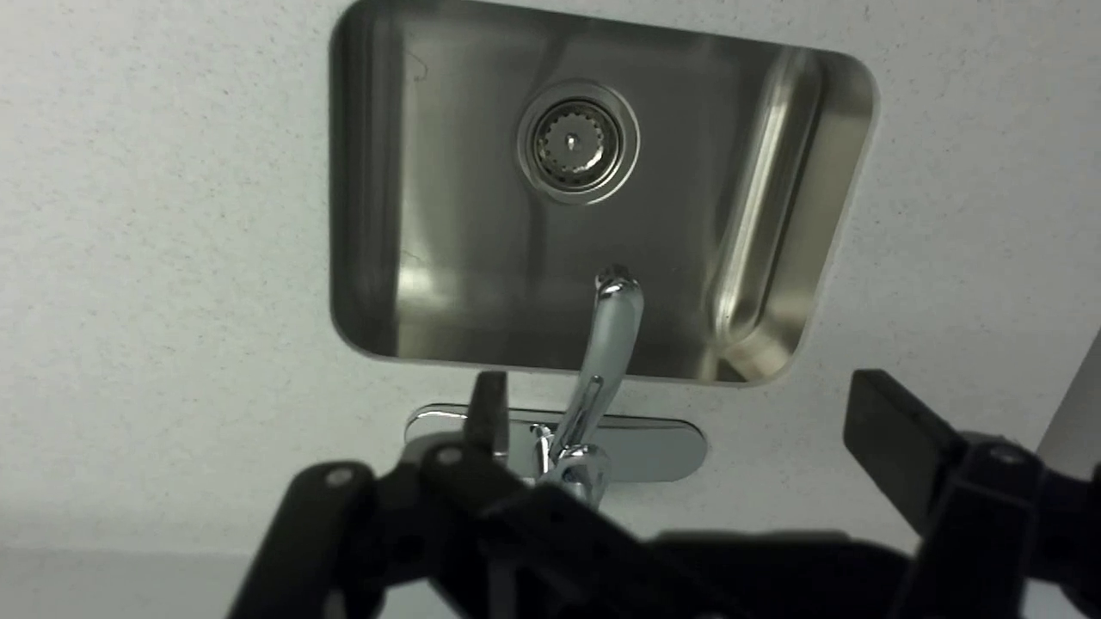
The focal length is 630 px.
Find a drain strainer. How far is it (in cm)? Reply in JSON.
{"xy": [579, 130], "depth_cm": 60.2}
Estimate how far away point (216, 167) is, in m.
0.43
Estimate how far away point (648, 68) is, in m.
0.58
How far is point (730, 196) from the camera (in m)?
0.62
